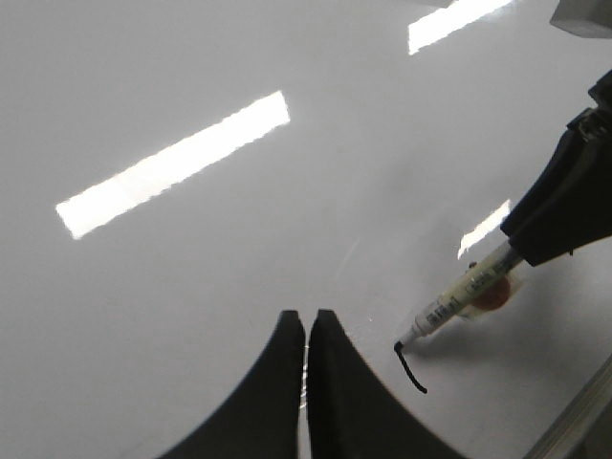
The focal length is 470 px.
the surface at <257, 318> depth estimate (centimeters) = 30.2
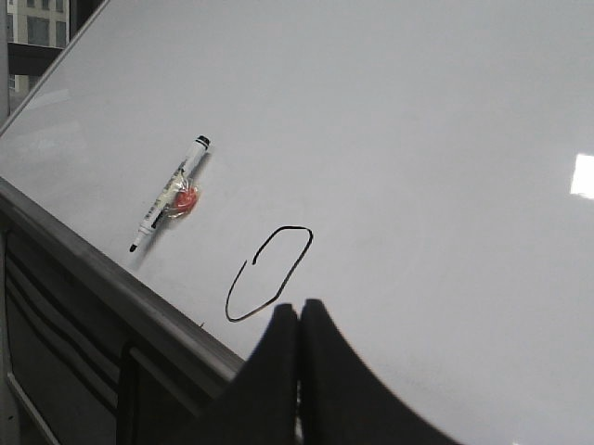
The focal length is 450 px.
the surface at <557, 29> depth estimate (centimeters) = 36.2
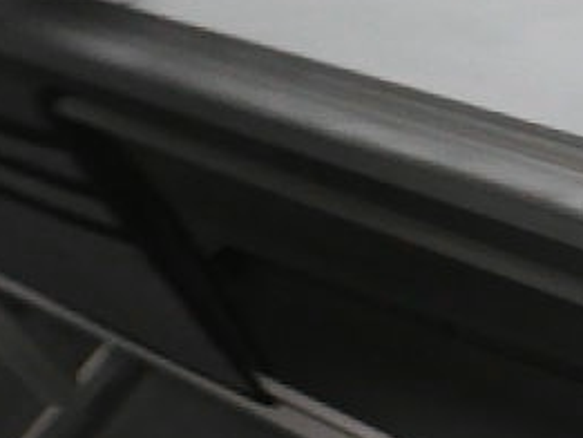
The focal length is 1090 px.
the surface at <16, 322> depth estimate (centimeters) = 122.0
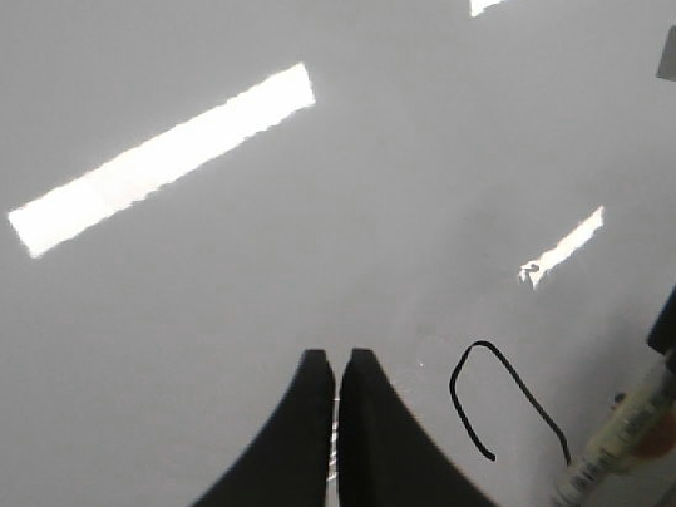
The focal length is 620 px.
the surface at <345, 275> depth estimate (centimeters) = 33.3
